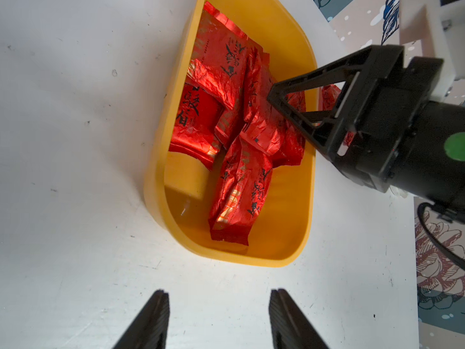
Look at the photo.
The forward distance from the fingertips along the tool axis to the shallow yellow-orange plastic storage box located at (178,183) is 116 millimeters.
With the gripper as reference, the shallow yellow-orange plastic storage box sits to the left.
